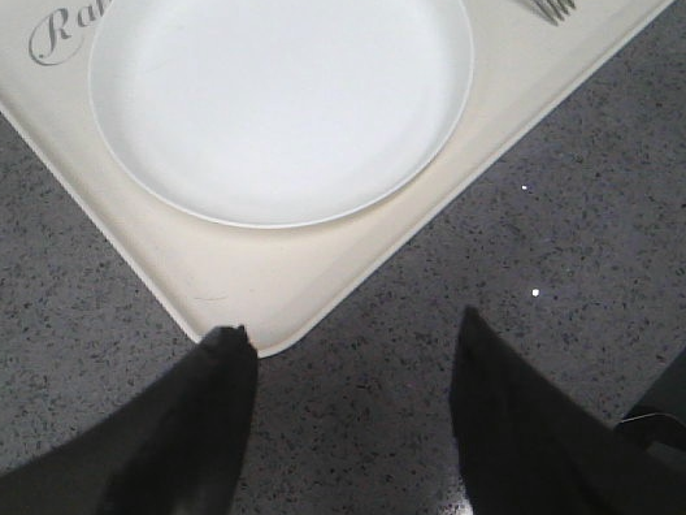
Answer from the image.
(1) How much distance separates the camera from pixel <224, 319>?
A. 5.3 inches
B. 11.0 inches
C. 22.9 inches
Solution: B
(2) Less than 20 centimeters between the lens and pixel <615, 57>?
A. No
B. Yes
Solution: A
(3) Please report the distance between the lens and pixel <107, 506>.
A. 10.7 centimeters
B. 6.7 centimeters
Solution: B
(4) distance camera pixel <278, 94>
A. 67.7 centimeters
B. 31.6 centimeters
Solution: B
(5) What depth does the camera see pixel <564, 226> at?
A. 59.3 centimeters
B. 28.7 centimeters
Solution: B
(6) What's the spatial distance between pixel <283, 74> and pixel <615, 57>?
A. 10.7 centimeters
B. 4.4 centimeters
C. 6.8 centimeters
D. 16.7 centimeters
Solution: D
